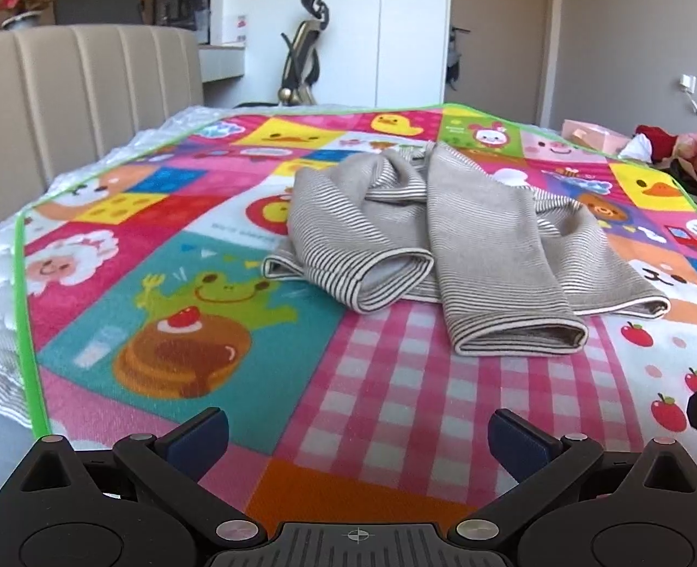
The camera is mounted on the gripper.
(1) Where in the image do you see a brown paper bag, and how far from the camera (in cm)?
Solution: There isn't a brown paper bag in this view.
(2) Give an estimate of the distance between the spot at pixel column 479, row 431 and the spot at pixel column 625, row 48. I need it in cm. Answer in a sentence.
Solution: As the crow flies, the spot at pixel column 479, row 431 to the spot at pixel column 625, row 48 is 244.2 centimeters.
(3) Camera distance of the striped shirt located at column 442, row 231, in cm? Answer in a sentence.
Solution: The photo places the striped shirt located at column 442, row 231 at a depth of 35.3 centimeters.
